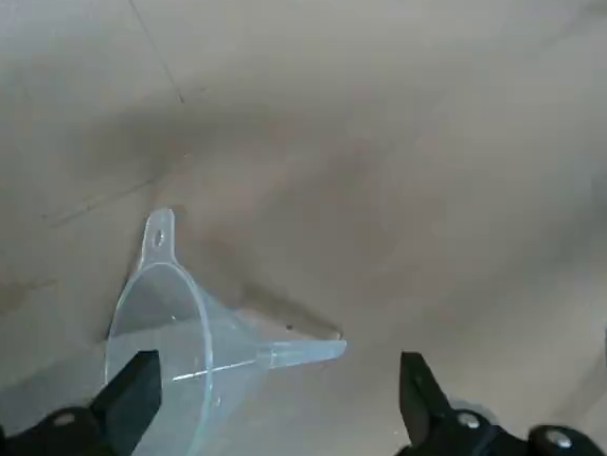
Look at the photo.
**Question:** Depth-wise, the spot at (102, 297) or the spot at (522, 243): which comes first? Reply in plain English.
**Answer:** Of the spot at (102, 297) and the spot at (522, 243), the lower depth value goes to the spot at (102, 297).

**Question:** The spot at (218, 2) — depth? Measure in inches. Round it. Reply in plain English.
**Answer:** Measured from the camera, the spot at (218, 2) is 7 inches away.

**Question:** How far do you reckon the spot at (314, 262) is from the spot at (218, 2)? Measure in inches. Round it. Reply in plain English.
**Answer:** From the spot at (314, 262) to the spot at (218, 2) it is 5 inches.

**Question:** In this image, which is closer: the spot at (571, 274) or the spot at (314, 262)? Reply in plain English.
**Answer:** Of the two, the spot at (571, 274) and the spot at (314, 262), the one nearest the camera is the spot at (314, 262).

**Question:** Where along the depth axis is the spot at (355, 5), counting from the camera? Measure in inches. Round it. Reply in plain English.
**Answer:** The distance between the lens and the spot at (355, 5) is 8 inches.

